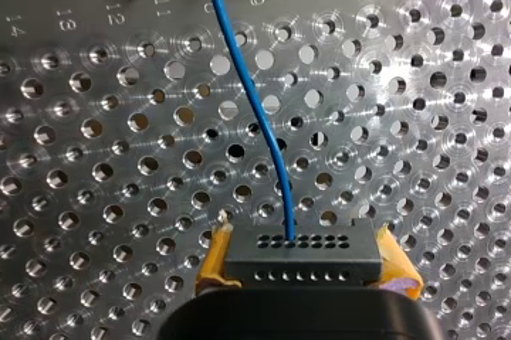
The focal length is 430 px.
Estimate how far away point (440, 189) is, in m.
0.218
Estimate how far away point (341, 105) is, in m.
0.202
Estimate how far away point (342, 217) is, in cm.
21.5
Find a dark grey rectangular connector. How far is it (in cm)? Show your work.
Position in the image: (331, 258)
Endpoints: (227, 252), (378, 252)
Size in pixels = 378 - 227 = 151 px
Physical size ≈ 4.3 cm
Depth = focal length · physical size / size in pixels = 430 · 4.3 / 151 = 12.2 cm
